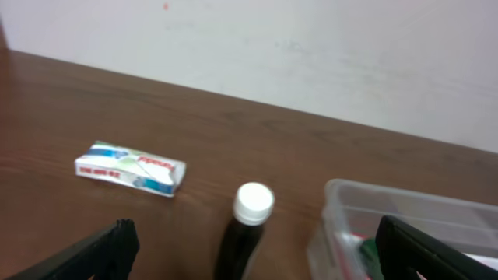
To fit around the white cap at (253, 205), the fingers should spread 3.0 cm.
